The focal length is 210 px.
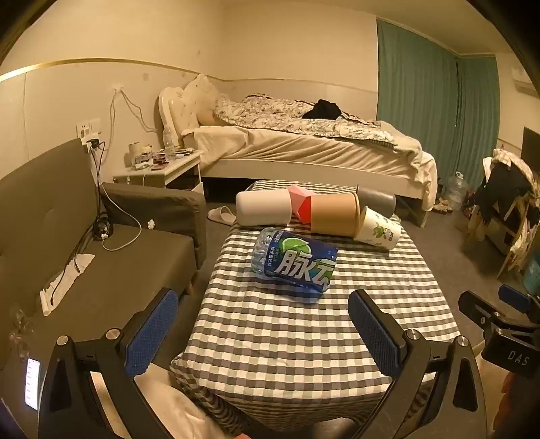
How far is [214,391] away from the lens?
0.551 ft

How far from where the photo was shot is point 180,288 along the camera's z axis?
2.265 ft

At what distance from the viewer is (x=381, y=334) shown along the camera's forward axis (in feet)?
0.23

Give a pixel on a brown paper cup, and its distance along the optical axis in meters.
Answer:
(332, 213), 0.353 meters

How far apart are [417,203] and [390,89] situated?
1.89 metres

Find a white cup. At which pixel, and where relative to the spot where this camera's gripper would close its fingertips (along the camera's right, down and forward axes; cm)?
(263, 207), offset (0.2, -8.0, 25.8)

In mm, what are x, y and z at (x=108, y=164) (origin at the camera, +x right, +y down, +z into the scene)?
(-859, -372, 885)

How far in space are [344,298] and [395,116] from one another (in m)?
3.13

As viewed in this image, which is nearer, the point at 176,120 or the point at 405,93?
the point at 176,120

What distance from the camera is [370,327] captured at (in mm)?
79

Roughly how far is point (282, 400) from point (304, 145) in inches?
53.33

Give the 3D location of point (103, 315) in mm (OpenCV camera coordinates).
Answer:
(-445, 236, 421)

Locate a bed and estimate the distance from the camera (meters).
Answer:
(304,145), 1.270 meters

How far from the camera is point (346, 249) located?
0.36 meters

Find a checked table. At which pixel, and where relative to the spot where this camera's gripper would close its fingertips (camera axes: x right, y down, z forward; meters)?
(304,331), offset (0.051, 0.087, 0.099)

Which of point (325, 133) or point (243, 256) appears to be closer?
point (243, 256)

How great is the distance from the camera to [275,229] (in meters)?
0.29

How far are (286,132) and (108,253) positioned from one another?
1.25m

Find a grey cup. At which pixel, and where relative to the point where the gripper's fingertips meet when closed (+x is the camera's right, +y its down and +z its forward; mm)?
(376,200), offset (269, -107, 303)

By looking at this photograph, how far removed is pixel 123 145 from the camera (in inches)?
38.31

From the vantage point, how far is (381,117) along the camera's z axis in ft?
7.35

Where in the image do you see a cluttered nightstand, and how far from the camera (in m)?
(159, 165), 0.952 m

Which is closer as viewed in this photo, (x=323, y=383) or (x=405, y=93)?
(x=323, y=383)
